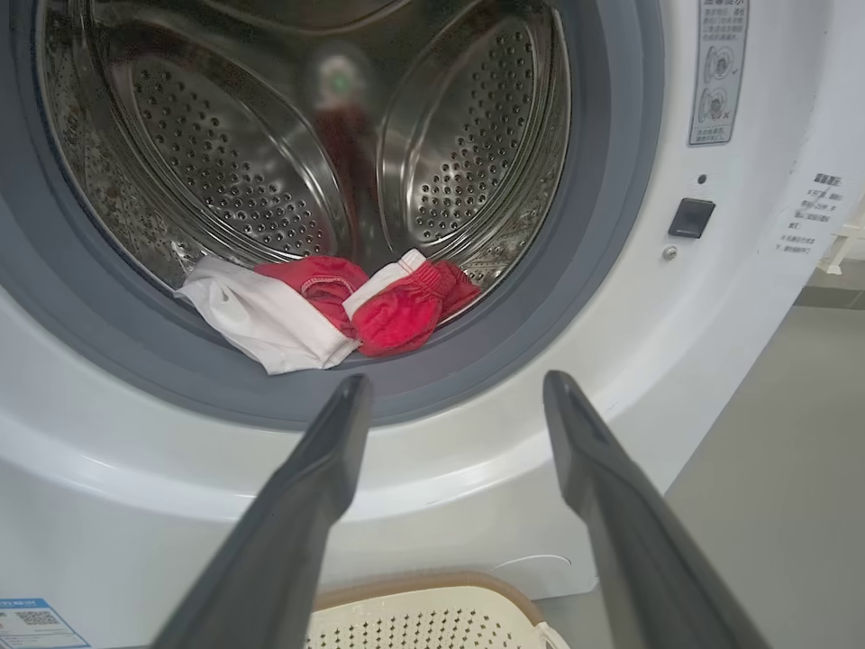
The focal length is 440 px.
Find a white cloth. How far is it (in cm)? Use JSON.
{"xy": [250, 305], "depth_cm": 32.7}
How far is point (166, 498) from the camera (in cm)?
30.3
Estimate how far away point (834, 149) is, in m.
0.233
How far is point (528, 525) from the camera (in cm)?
40.7
